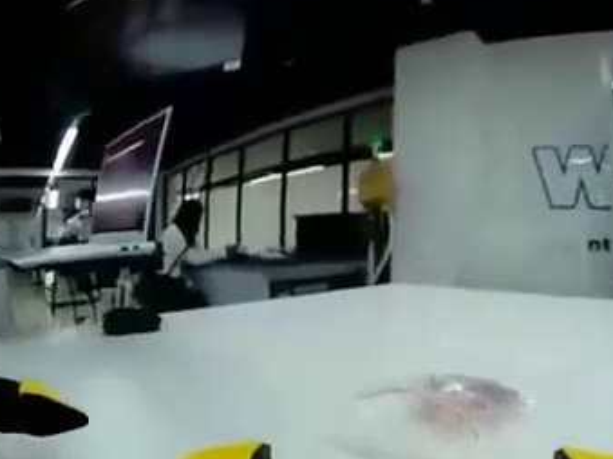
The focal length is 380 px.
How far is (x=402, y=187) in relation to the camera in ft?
9.86

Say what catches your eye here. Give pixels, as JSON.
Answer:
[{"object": "small clear resealable bag", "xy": [447, 402]}]

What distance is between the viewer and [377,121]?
13.116ft

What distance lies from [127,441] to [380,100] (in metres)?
4.08

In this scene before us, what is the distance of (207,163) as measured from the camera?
5.64m

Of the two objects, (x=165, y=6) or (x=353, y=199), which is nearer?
(x=165, y=6)

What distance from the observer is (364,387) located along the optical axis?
0.33m

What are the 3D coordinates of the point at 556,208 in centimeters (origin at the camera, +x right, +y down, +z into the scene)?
(169.6, -18.8, 223.6)

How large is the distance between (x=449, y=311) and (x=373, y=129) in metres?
3.58

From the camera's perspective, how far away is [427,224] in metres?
2.85

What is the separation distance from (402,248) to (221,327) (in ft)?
8.35

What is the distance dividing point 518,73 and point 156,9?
8.952 ft

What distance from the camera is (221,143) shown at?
17.731 feet

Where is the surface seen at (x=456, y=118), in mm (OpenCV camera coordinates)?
(1125, -900, 2745)

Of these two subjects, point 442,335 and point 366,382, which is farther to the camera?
point 442,335

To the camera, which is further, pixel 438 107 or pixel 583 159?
pixel 438 107

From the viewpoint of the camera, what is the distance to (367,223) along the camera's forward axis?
2908 mm

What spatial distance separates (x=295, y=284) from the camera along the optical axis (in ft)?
8.28
